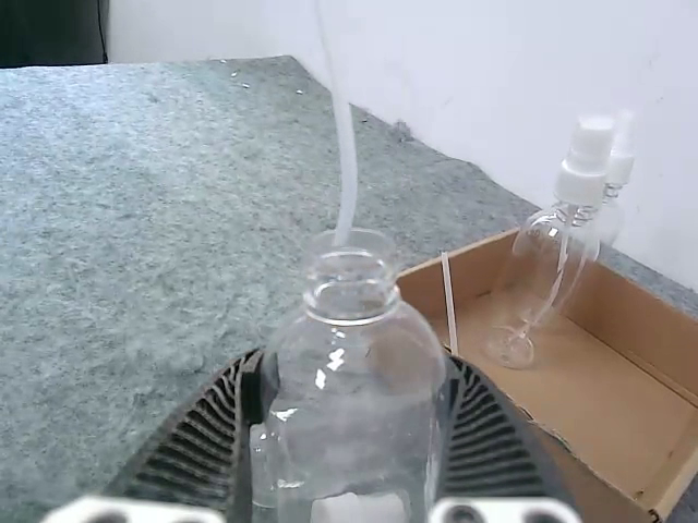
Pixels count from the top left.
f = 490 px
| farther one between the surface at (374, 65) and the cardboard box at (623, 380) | the surface at (374, 65) |
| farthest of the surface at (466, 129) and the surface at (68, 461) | the surface at (466, 129) |
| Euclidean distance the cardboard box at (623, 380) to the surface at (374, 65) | 46 cm |
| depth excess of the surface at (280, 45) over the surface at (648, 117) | 31 cm |
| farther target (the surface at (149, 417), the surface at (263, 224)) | the surface at (263, 224) |
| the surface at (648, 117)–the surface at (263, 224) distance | 33 cm |
